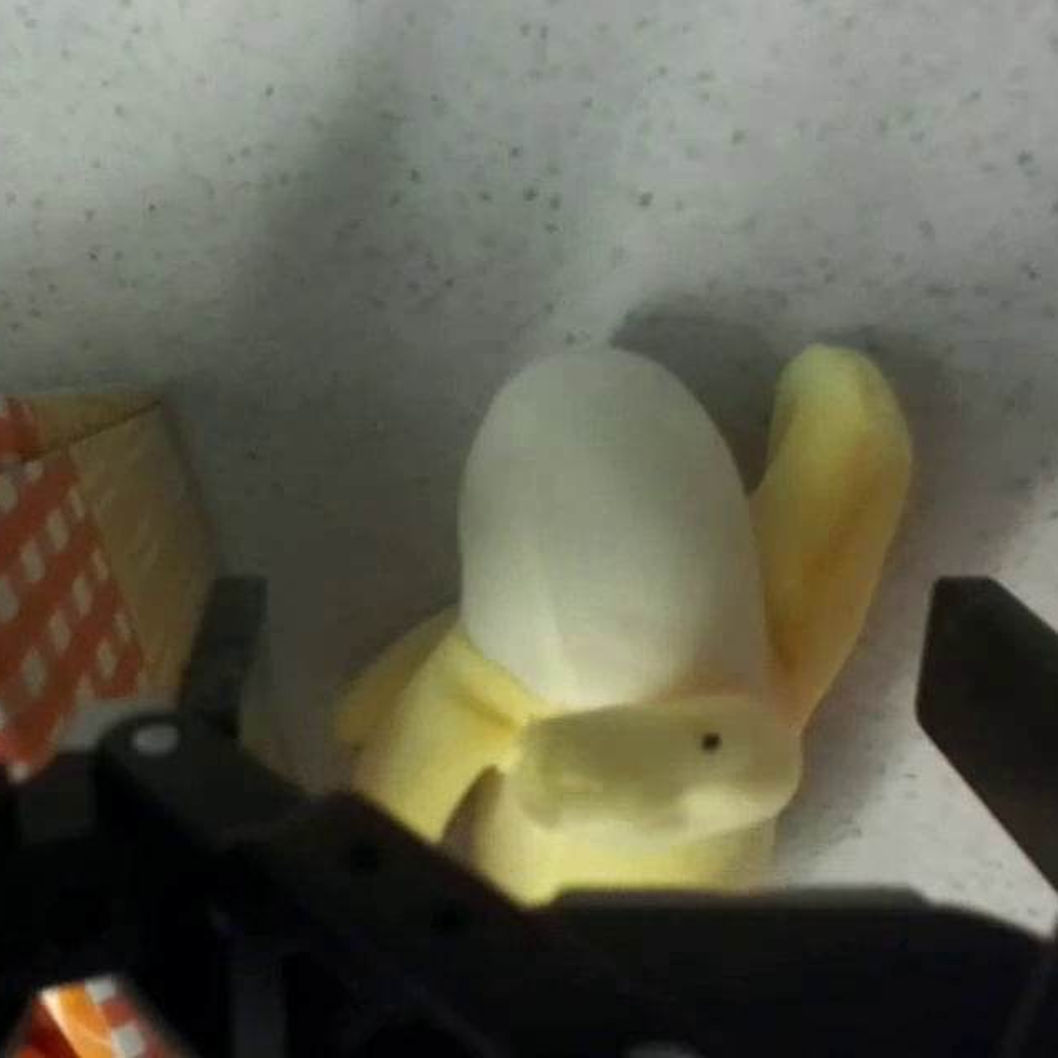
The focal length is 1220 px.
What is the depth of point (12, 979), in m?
0.11
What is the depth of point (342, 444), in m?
0.23
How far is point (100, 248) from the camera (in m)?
0.23
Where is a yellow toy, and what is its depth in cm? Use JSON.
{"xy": [626, 665], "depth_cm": 16.9}
